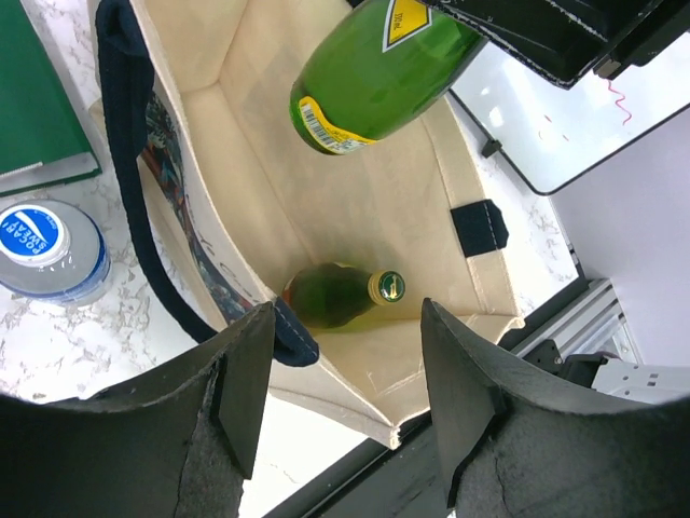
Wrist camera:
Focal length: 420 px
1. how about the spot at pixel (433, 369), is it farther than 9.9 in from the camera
No
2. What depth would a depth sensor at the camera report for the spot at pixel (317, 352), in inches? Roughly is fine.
Maybe 9 in.
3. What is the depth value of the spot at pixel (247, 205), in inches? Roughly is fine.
The spot at pixel (247, 205) sits about 19 in away.
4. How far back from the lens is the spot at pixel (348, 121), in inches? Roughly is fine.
Around 10 in.
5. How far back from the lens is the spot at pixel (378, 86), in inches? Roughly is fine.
I'd estimate 9 in.
